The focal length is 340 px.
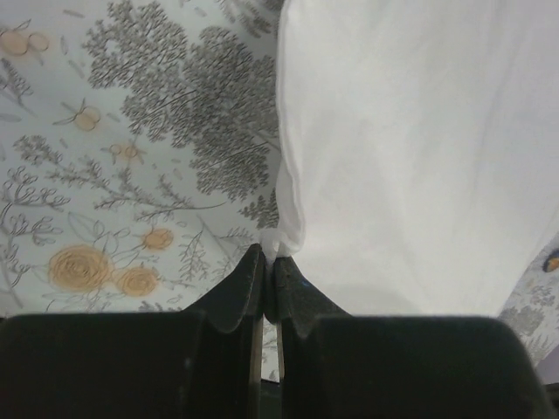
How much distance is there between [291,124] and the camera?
0.790 feet

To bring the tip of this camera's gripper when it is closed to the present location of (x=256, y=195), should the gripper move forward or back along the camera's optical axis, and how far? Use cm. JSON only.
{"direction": "forward", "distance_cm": 11.5}

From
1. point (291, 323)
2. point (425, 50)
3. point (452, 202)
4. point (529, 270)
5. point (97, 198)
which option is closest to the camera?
point (291, 323)

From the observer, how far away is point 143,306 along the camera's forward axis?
0.271 m

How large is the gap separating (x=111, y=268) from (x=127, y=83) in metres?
0.129

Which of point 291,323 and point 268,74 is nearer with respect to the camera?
point 291,323

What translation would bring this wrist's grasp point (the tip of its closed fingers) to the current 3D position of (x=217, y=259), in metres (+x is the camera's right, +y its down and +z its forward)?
(-0.043, 0.020, 0.128)

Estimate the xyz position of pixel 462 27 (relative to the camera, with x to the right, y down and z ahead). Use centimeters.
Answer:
(14.0, -13.7, 24.9)

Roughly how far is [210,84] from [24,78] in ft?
0.326

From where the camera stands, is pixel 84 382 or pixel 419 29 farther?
pixel 419 29

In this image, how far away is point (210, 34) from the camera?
20.3 cm

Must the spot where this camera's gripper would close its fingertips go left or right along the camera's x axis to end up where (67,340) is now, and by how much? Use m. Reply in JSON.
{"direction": "left", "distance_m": 0.018}

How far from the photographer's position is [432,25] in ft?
0.794

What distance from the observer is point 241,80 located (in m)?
0.222

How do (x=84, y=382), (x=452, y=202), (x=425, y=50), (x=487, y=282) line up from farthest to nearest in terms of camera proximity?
(x=487, y=282)
(x=452, y=202)
(x=425, y=50)
(x=84, y=382)

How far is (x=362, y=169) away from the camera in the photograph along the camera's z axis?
0.887ft

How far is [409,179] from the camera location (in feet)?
0.954

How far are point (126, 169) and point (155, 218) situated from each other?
1.60 inches

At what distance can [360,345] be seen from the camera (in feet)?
0.111

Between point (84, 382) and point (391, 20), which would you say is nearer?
point (84, 382)

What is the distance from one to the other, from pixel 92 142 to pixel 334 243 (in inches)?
7.69

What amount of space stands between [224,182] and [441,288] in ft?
0.921

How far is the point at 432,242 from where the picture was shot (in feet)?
1.096

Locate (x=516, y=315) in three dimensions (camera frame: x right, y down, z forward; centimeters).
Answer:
(38.8, 16.4, 53.8)

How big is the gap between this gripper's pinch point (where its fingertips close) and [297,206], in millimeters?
117

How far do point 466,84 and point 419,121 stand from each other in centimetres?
4.8

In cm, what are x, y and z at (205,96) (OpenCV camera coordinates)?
(-4.3, -7.4, 21.8)
